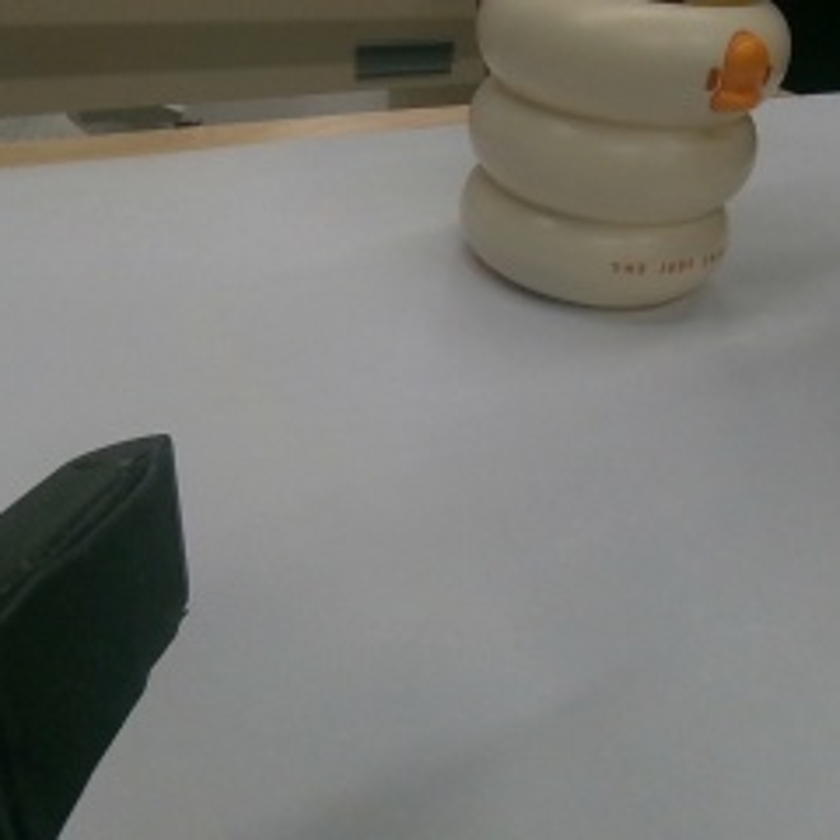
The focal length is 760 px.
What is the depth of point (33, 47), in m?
1.173
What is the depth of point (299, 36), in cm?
136.0
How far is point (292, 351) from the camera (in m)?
0.240
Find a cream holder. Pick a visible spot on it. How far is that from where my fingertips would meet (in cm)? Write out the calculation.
Where the fingertips would meet: pixel (510, 471), depth ≈ 11.4 cm
Cream holder: pixel (621, 92), depth ≈ 22.8 cm
Forward = object depth − fingertip depth = 22.8 − 11.4 = 11.4 cm
Right of the fingertips ≈ 4.3 cm
Down from the fingertips ≈ -10.6 cm
Distance = √(forward² + right² + down²) = √(11.4² + 4.3² + (-10.6)²) = 16.1 cm
